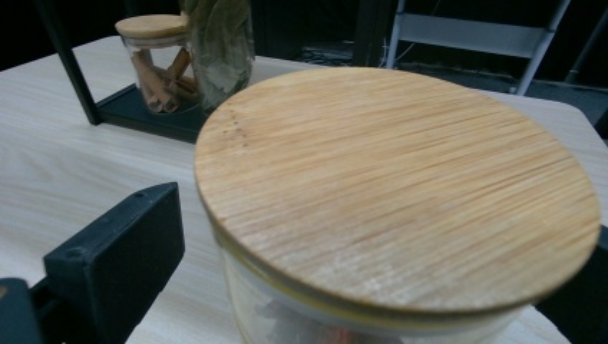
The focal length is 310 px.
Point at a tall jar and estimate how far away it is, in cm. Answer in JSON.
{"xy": [220, 29], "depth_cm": 28.0}
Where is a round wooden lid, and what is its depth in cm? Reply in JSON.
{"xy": [152, 25], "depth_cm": 29.6}
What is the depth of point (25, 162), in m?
0.302
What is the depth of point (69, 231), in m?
0.237
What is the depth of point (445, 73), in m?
2.084
